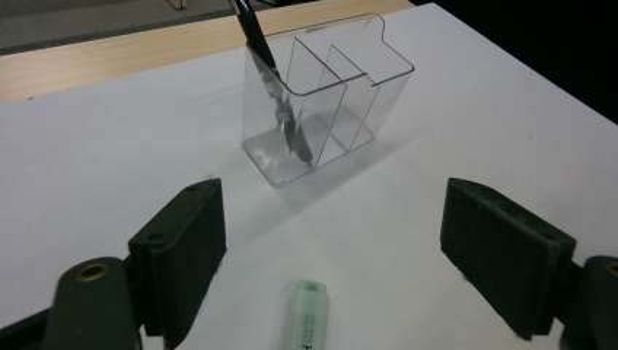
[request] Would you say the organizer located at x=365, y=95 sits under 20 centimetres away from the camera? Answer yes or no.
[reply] no
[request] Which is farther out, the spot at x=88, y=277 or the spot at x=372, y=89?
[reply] the spot at x=372, y=89
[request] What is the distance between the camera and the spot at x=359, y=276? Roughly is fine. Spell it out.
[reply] twenty-four centimetres
